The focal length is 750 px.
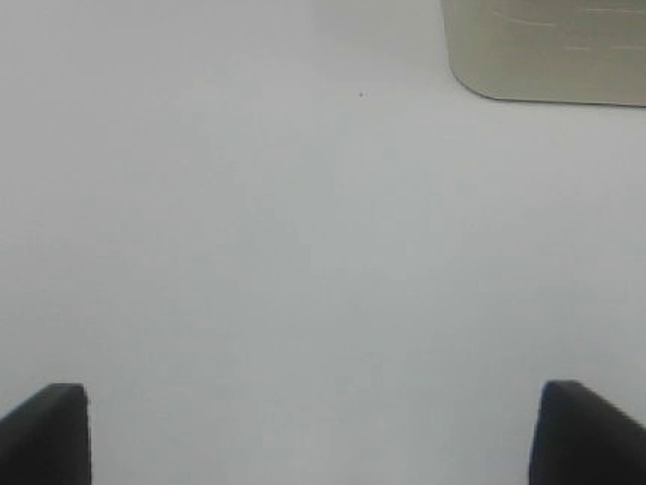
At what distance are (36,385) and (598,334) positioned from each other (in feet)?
0.898

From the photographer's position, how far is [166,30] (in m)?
0.486

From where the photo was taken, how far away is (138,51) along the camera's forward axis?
474 millimetres

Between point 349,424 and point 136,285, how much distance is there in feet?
0.421

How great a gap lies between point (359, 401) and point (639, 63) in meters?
0.258

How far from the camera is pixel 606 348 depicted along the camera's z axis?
1.233 ft

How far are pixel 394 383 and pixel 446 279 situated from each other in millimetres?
67

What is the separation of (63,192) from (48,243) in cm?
3.4

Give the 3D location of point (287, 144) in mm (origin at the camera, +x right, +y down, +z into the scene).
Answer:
(-21, -58, 439)

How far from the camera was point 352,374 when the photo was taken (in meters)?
0.360

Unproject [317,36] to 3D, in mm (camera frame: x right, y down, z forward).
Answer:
(-3, -135, 492)

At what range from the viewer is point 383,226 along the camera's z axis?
0.410 metres

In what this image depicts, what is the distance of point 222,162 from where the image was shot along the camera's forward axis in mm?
428

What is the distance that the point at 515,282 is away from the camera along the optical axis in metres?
0.395

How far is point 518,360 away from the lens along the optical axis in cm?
36.9

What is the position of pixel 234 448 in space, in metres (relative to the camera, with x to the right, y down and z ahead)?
(-0.040, 0.093, 0.338)

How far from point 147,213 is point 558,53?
249mm

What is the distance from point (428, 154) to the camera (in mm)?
440
